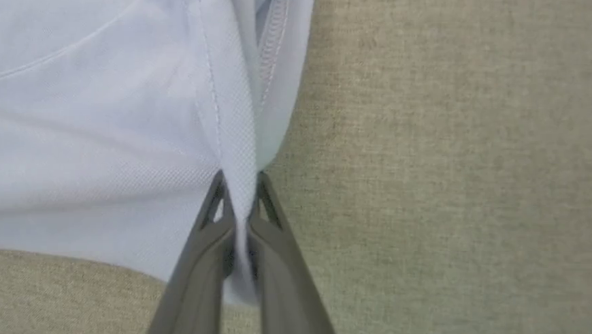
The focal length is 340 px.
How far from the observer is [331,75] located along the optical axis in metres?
0.145

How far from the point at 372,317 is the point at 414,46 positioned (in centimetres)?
10.9

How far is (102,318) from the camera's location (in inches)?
5.56

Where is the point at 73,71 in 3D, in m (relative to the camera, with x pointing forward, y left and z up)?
(0.146, 0.107, 0.046)

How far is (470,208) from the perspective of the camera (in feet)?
0.447

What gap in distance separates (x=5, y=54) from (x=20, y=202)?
0.258 ft

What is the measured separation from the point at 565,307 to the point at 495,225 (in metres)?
0.035

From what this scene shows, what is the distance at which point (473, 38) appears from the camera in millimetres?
145

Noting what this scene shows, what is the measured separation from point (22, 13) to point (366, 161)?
188 mm

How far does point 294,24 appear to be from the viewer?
146 mm

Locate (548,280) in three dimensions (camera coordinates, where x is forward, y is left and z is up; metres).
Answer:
(0.130, -0.088, -0.040)

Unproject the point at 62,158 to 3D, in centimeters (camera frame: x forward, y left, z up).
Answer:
(13.8, 10.6, 0.4)

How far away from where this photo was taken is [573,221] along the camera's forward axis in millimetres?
133

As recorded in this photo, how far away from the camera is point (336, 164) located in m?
0.140

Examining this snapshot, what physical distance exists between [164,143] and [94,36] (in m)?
0.067

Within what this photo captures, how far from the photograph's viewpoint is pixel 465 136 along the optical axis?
140mm

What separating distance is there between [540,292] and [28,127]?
0.728 ft

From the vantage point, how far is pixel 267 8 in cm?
14.6
